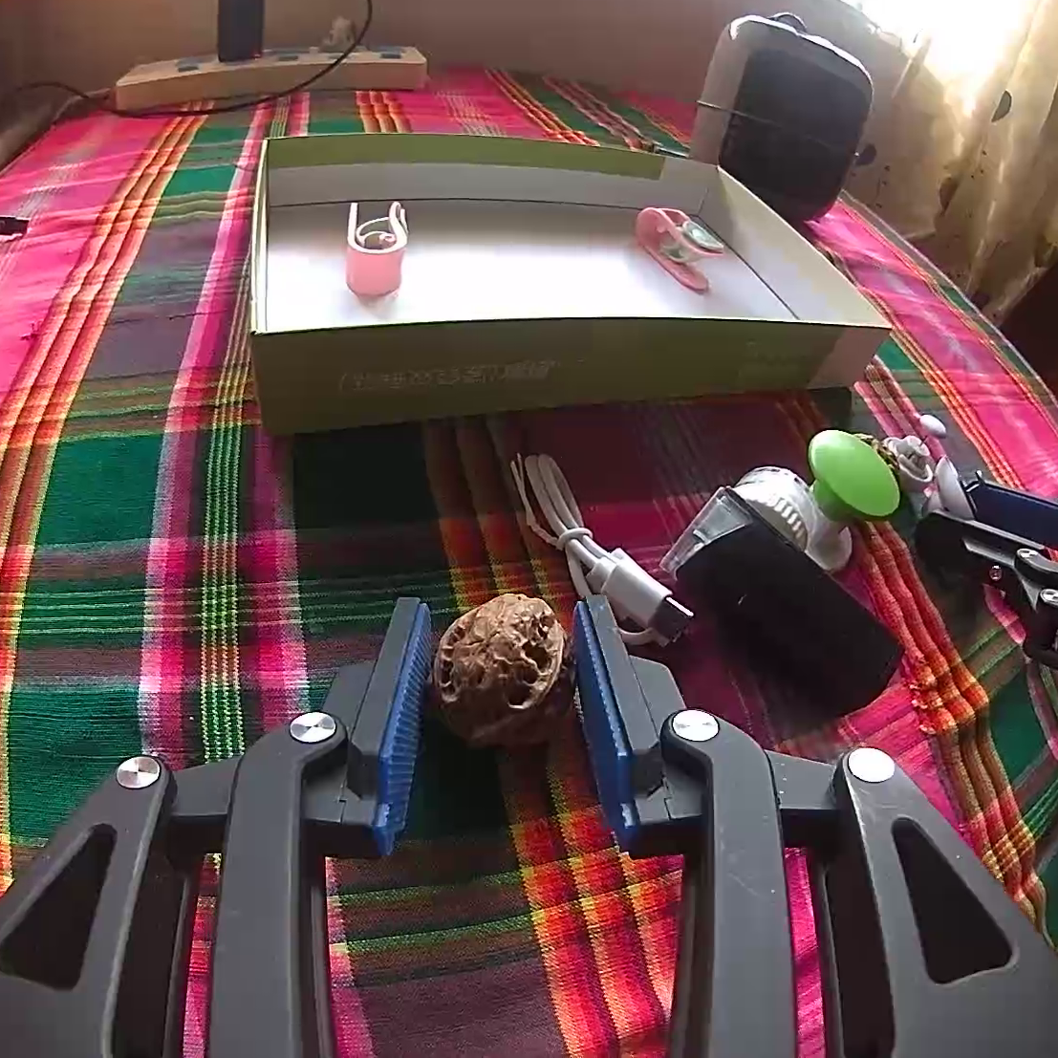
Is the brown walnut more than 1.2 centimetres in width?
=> yes
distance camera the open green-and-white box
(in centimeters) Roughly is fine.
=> 17 centimetres
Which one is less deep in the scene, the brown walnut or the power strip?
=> the brown walnut
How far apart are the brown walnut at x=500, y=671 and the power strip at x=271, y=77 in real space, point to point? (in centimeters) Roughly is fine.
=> 46 centimetres
